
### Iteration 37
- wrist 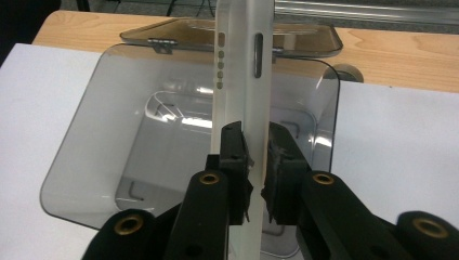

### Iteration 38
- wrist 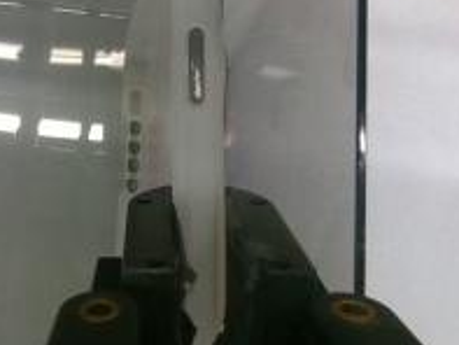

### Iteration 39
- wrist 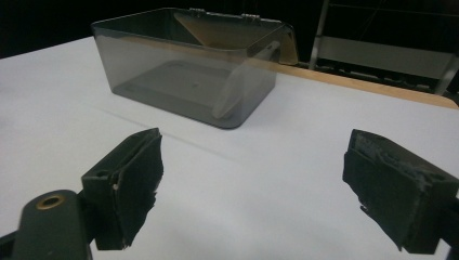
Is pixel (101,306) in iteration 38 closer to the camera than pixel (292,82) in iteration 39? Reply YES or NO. YES
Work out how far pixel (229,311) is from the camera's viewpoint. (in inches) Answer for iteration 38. 3.3
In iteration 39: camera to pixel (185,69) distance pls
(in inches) 10.6
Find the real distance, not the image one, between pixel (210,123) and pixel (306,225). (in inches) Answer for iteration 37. 9.3
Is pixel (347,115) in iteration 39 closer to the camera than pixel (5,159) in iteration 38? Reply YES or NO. NO
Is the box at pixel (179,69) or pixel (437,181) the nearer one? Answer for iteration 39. pixel (437,181)
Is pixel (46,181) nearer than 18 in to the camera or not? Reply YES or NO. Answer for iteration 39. YES
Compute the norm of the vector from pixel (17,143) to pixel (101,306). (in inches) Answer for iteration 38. 4.4
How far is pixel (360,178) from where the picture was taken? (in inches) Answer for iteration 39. 3.3
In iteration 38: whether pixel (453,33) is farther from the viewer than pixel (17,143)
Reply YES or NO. YES
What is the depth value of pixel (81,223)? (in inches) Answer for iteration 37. 7.3
